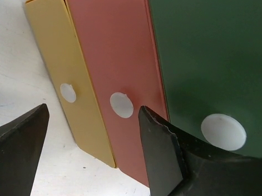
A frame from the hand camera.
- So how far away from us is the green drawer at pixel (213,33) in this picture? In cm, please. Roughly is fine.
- Close to 10 centimetres.
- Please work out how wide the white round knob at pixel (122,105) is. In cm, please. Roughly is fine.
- 2 centimetres or so.
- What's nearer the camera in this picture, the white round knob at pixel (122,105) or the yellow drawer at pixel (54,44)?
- That's the white round knob.
